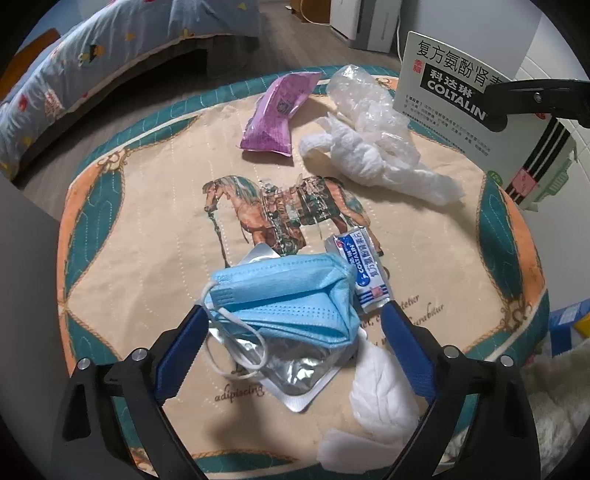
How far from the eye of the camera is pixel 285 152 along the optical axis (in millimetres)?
184

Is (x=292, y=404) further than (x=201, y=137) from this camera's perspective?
No

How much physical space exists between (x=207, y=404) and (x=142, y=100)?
102.3 cm

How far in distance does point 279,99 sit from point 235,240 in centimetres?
13.9

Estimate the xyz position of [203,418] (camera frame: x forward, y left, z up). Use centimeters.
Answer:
(11.1, 6.2, -11.8)

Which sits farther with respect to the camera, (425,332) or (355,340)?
(355,340)

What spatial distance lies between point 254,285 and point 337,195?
0.10 metres

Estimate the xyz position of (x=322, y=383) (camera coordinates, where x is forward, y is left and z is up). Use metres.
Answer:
(0.121, -0.017, -0.086)

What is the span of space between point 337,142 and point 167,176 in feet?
0.50

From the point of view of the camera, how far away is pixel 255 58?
28.09 inches

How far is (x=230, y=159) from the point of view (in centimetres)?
18.9

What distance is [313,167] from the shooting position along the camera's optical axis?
184 millimetres

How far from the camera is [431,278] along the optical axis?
14.7 centimetres

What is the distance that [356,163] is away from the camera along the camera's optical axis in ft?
0.52

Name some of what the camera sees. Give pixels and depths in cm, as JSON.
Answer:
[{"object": "foil blister pack", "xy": [295, 373], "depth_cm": 12.0}]

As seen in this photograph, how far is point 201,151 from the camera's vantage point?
7.54 inches

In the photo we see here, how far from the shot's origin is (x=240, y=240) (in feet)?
0.53

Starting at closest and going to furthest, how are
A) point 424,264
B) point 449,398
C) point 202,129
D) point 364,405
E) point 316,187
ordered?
point 449,398
point 364,405
point 424,264
point 316,187
point 202,129
